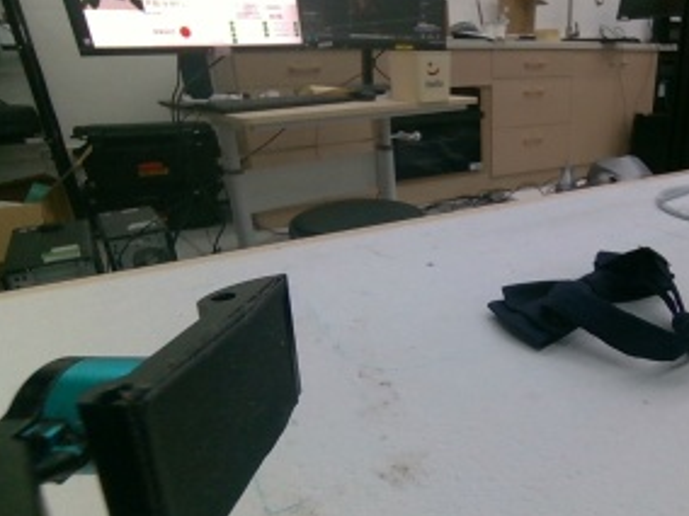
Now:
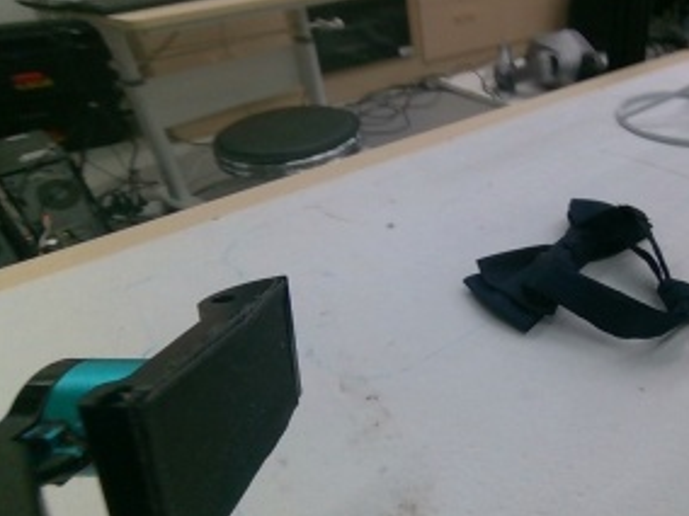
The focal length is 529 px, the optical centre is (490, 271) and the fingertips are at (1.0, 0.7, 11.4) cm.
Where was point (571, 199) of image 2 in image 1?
[598, 252]
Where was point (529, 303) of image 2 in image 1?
[546, 324]
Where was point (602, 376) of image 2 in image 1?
[609, 389]
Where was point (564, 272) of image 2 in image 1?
[581, 295]
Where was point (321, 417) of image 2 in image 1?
[335, 394]
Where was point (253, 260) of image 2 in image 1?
[301, 280]
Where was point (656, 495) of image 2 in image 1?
[646, 486]
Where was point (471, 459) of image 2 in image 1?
[469, 438]
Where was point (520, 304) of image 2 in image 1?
[537, 324]
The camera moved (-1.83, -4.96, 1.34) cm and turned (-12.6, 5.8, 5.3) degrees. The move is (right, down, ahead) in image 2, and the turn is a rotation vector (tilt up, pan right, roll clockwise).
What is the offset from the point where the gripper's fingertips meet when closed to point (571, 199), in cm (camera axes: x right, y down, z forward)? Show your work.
Match in image 1: (598, 252)
Lens distortion: small
Corrected for the turn = (598, 252) rotated by (12.6, -5.8, -5.3) degrees = (538, 126)
Shift in y = 126 - 199 = -73 px
Pixels from centre = 126 - 271 = -145 px
Depth = (focal length * move down - pixels from centre * move ahead) / shift = (529 * (-4.96) - (-145) * 1.34) / (-73) = (-2623.84 - (-194.3)) / (-73) = -2429.54 / (-73) = 33.3 cm
Right of the camera = (x - centre x) * depth / focal length = (571 - 490) * 33.3 / 529 = 5.1 cm
Down from the camera = (y - centre y) * depth / focal length = (199 - 271) * 33.3 / 529 = -4.5 cm
Offset = (right, down, depth) - fingertips = (5.1, -4.5, 33.3) - (1.0, 0.7, 11.4) = (4.1, -5.2, 21.9) cm
Between the fingers? no
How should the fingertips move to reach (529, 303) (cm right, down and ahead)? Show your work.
Match in image 1: (546, 324)
Lens distortion: small
Corrected for the turn = (546, 324) rotated by (12.6, -5.8, -5.3) degrees = (491, 204)
Shift in y = 204 - 303 = -99 px
Pixels from centre = 204 - 271 = -67 px
Depth = (focal length * move down - pixels from centre * move ahead) / shift = (529 * (-4.96) - (-67) * 1.34) / (-99) = (-2623.84 - (-89.78)) / (-99) = -2534.06 / (-99) = 25.6 cm
Right of the camera = (x - centre x) * depth / focal length = (529 - 490) * 25.6 / 529 = 1.9 cm
Down from the camera = (y - centre y) * depth / focal length = (303 - 271) * 25.6 / 529 = 1.5 cm
Offset = (right, down, depth) - fingertips = (1.9, 1.5, 25.6) - (1.0, 0.7, 11.4) = (0.9, 0.8, 14.2) cm
Between the fingers? no
